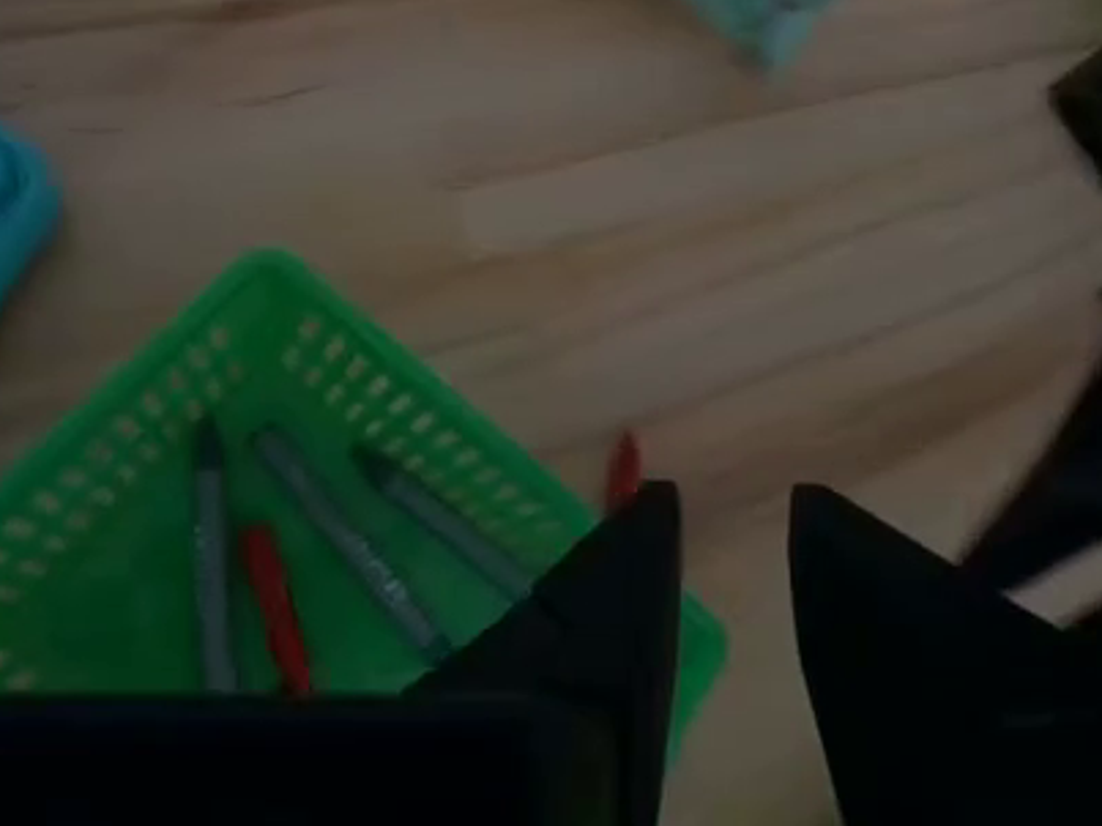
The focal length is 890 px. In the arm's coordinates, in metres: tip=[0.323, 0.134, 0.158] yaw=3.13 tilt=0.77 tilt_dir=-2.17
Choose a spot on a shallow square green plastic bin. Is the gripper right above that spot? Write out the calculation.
Shallow square green plastic bin: pixel (36, 603)
Spot straight below the gripper: (427, 583)
Gap right in the image: about -0.092 m
Gap up in the image: about -0.007 m
Image right, in the arm's axes = (cos(yaw), sin(yaw)) = (cos(3.13), sin(3.13)) = (-1.000, 0.012)
Image up, in the arm's axes = (-sin(yaw), cos(yaw)) = (-0.012, -1.000)
Move = gap right * image right + gap up * image up = -0.092 * (-1.000, 0.012) + (-0.007) * (-0.012, -1.000) = (0.092, 0.006) m
Goal = tip + move = (0.323, 0.134) + (0.092, 0.006) = (0.415, 0.140) m
Distance to move = sqrt(0.092^2 + 0.006^2) = 0.092 m
Lined up (within 0.02 m)? 0.092 >= 0.02, so no
